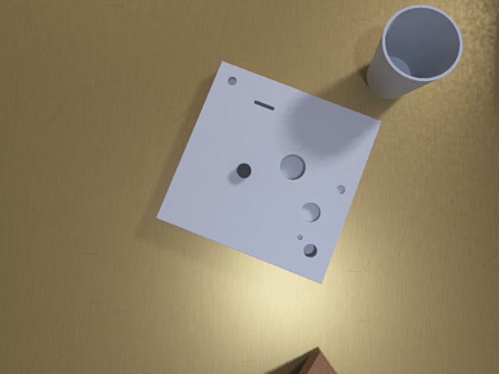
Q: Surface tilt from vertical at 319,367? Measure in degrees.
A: 44 degrees
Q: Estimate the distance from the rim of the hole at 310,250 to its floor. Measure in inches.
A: 0.6 inches
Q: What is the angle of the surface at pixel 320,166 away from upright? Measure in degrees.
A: 90 degrees
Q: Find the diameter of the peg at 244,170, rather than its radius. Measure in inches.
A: 0.7 inches
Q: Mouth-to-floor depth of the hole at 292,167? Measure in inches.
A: 0.6 inches
